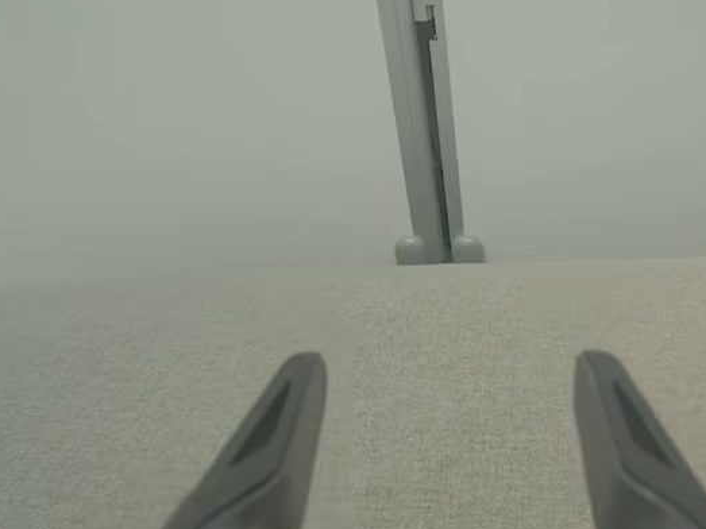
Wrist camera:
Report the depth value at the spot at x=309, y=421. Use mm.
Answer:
96 millimetres
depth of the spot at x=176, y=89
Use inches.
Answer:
32.8 inches
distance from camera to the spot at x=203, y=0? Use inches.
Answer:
30.5 inches
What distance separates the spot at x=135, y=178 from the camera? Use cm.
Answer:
90.7 centimetres
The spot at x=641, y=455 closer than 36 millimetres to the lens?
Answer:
no
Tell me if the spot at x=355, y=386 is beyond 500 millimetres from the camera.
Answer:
no
